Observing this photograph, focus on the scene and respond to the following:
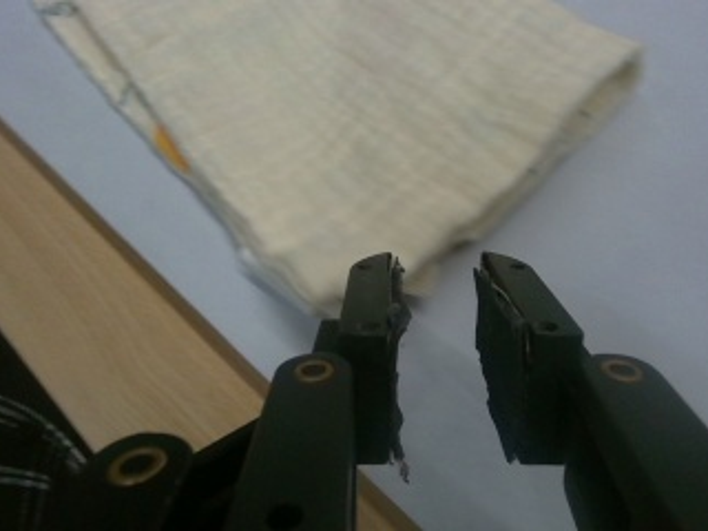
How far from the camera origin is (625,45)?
0.18 m

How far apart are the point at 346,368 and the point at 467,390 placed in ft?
0.31

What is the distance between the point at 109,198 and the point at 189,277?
52 millimetres

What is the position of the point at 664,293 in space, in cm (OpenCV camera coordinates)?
(10.8, 1.0, 15.8)

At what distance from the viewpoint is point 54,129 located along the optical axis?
0.22m

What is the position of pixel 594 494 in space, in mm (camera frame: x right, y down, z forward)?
(31, 29, 59)

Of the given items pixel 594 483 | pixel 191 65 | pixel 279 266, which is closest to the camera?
pixel 594 483

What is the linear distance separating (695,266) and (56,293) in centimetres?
22.9

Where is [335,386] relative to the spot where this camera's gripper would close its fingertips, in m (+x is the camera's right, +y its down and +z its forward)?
(-0.021, 0.011, -0.042)

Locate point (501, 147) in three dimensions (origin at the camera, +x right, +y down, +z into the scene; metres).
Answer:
(0.055, -0.044, 0.175)

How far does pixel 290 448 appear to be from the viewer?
5.7 cm

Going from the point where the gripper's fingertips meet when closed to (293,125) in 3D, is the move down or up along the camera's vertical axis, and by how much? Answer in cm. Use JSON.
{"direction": "up", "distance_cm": 6.3}

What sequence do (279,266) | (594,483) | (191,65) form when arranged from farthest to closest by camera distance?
(191,65) → (279,266) → (594,483)

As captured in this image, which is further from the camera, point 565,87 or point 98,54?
point 98,54

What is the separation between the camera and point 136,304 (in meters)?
0.18

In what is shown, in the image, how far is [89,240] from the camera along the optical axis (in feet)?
0.63

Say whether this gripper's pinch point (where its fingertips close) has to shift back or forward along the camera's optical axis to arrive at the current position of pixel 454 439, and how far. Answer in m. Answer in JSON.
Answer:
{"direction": "forward", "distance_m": 0.039}

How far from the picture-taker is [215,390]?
0.16 m

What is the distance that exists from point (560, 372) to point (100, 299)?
164mm

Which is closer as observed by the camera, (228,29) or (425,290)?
(425,290)

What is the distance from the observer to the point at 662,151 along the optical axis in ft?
0.59

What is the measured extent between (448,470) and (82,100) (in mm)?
216

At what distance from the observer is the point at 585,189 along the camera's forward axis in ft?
0.58

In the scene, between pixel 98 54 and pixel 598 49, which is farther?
pixel 98 54

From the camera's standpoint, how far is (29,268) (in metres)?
0.19

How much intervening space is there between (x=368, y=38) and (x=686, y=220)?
14.8 centimetres

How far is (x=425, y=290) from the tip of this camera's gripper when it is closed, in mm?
57
